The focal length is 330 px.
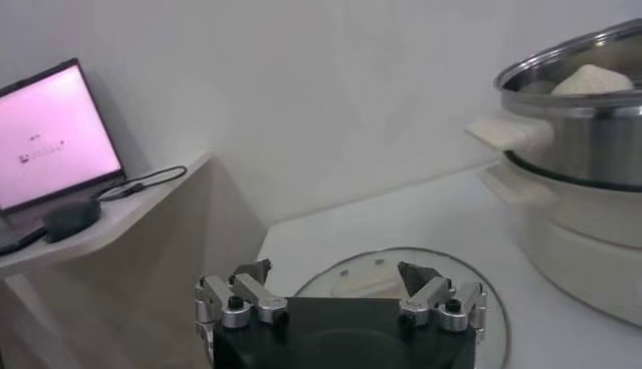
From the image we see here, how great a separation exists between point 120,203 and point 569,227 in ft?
1.910

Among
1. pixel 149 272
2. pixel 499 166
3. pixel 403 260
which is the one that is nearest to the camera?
pixel 499 166

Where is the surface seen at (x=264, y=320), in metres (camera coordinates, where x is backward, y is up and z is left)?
(-0.146, -0.059, 0.026)

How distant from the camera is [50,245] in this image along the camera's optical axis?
16.80 inches

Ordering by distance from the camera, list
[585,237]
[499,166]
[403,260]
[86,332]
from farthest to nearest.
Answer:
[86,332]
[403,260]
[499,166]
[585,237]

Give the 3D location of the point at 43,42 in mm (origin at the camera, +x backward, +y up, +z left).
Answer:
(-628, 275, 536)

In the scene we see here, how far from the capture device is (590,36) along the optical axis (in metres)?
0.379

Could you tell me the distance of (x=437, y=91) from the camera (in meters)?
0.613

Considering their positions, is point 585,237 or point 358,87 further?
point 358,87

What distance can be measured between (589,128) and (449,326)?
20.3 cm

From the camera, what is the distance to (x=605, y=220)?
26.3 centimetres

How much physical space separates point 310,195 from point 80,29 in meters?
0.540

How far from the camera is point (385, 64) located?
1.975 feet

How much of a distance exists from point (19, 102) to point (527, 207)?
882mm

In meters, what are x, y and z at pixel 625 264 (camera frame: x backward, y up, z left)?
(-0.268, -0.064, -0.249)

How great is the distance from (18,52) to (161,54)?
0.944ft

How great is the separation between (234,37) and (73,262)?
27.36 inches

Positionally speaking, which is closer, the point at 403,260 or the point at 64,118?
the point at 403,260

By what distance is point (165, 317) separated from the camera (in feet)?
2.850

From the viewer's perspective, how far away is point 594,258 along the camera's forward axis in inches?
11.37

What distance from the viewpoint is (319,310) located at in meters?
0.156

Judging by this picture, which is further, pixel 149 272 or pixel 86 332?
pixel 86 332

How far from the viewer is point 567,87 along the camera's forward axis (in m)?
0.366
